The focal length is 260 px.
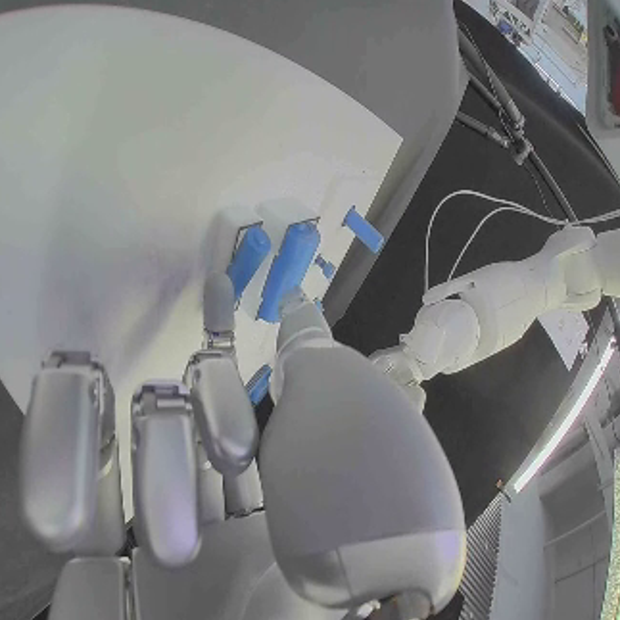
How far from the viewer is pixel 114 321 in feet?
0.30

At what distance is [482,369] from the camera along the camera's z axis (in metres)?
0.96

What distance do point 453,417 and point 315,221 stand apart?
1107 mm

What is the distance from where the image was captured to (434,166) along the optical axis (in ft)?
2.15

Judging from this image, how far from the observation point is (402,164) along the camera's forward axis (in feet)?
1.24

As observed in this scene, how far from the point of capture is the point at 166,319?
12.3 cm

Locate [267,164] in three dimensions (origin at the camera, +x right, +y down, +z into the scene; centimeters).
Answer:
(-2.0, -6.1, 12.8)

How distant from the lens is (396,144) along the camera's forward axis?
0.960ft

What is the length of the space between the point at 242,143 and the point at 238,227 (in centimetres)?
3.2

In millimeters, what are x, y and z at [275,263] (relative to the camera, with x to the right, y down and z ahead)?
(-21, -23, 160)

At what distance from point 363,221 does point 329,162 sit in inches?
3.32

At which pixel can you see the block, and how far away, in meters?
(290, 265), 0.160 meters

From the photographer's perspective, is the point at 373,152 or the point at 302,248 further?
the point at 373,152

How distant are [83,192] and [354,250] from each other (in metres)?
0.41

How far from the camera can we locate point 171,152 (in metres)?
0.08

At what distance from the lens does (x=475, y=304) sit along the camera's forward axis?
36.4cm

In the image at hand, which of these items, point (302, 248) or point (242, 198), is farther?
point (302, 248)

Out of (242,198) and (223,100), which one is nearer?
(223,100)
